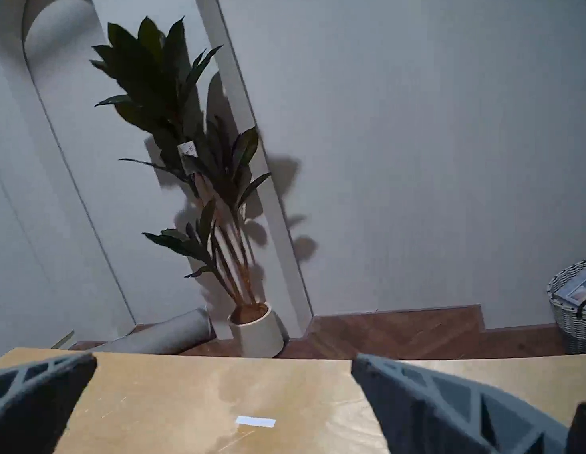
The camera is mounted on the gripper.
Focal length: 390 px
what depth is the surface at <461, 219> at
about 165.6 centimetres

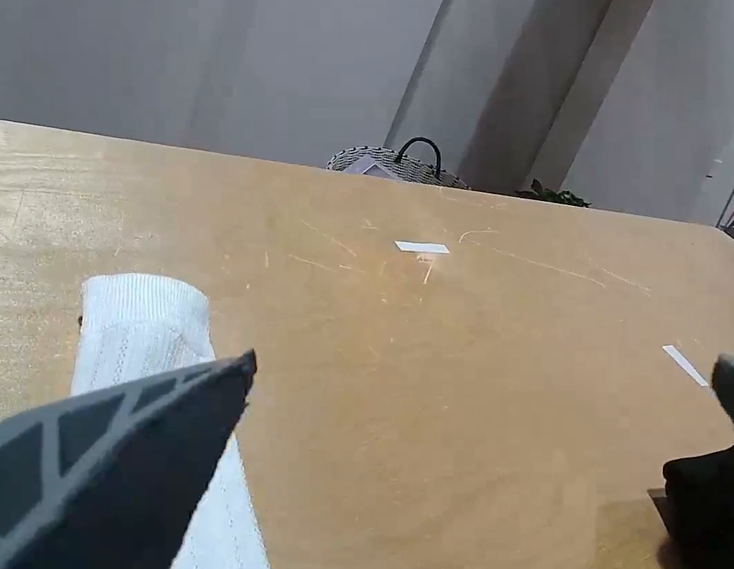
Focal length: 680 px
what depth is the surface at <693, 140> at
about 258.9 centimetres

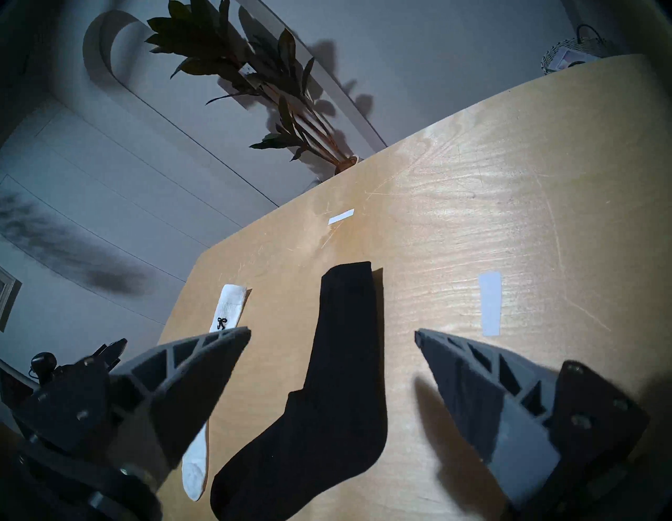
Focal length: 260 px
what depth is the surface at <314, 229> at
about 36.7 centimetres

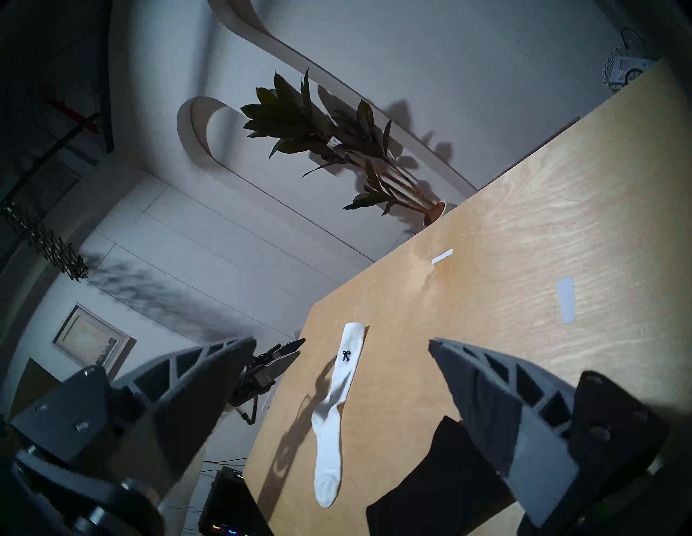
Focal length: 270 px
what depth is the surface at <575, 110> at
about 115.8 centimetres

